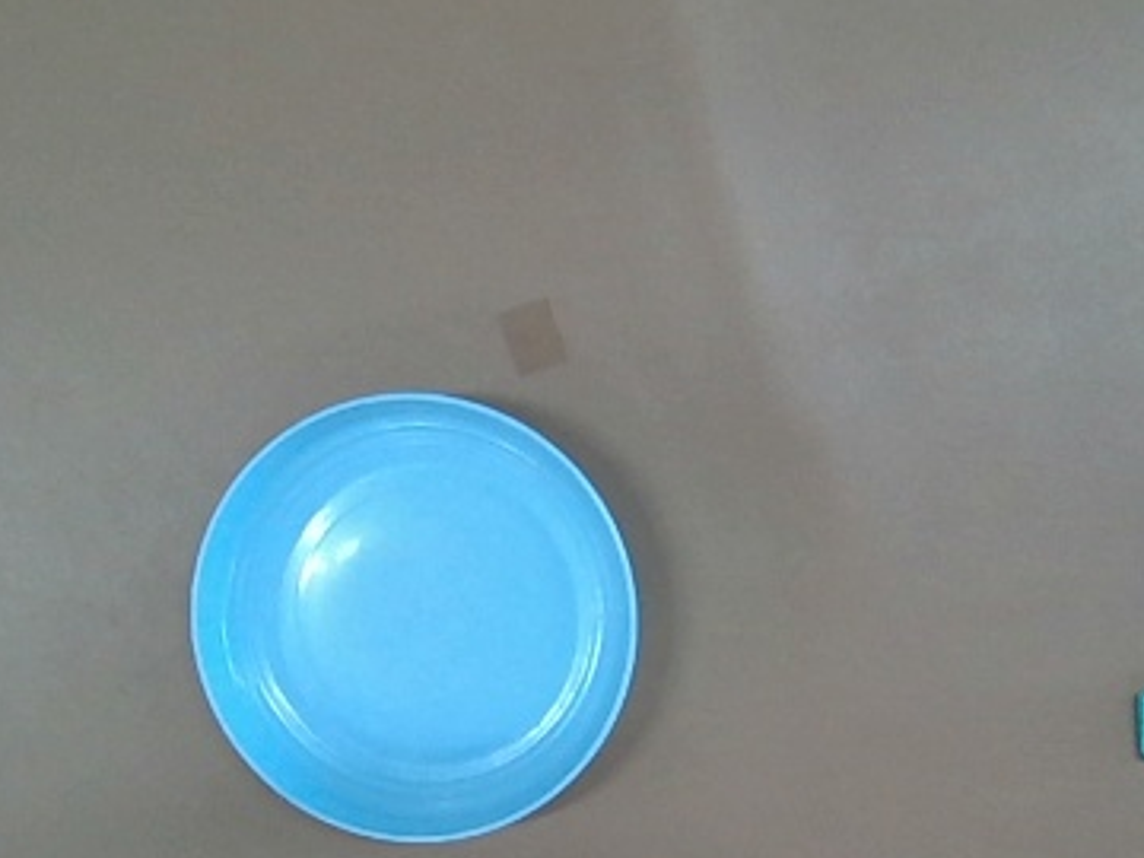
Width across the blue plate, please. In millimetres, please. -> Around 197 mm across.
